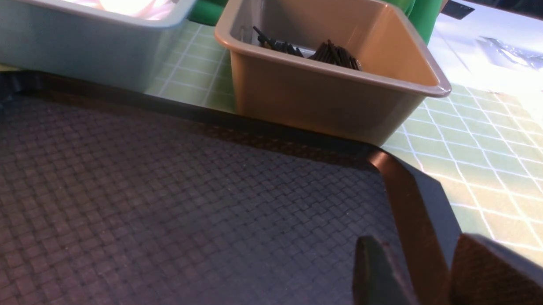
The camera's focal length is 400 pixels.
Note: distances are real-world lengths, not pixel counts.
**Question:** Between the spot at <489, 144> and the spot at <199, 111>, what's the distance? Reply in plain English.
**Answer:** Looks like 13.8 in.

**Question:** Between the spot at <205, 218> and the spot at <307, 146>, what's the distance? Reply in plain English.
**Answer:** Looks like 5.7 in.

**Question:** Between the spot at <258, 157> and the spot at <280, 284>, what's the distance? Reply in plain English.
**Answer:** Looks like 5.5 in.

